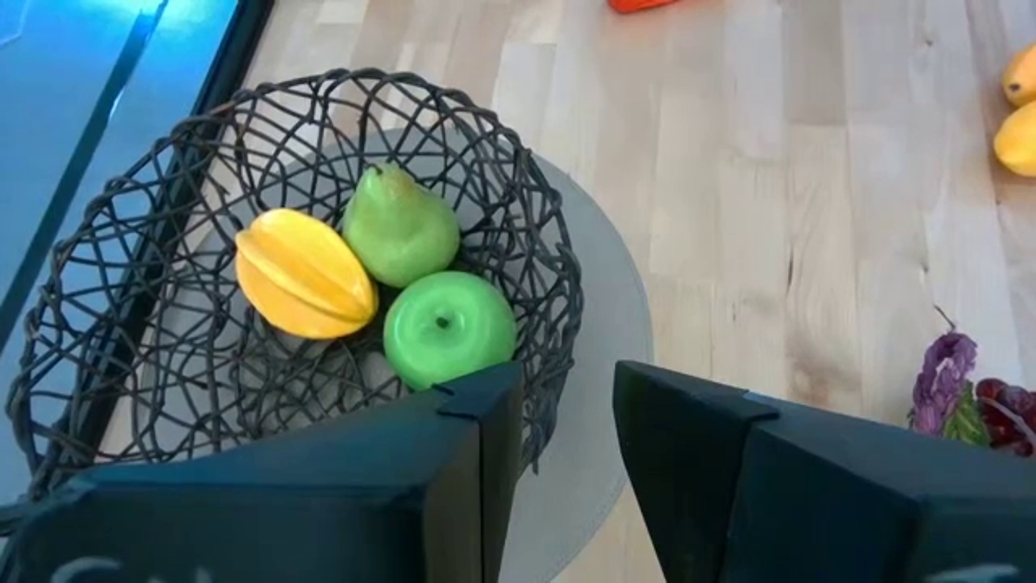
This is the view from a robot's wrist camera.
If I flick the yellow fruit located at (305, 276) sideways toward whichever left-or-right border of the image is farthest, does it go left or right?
right
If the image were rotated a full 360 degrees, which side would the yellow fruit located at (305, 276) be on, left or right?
left
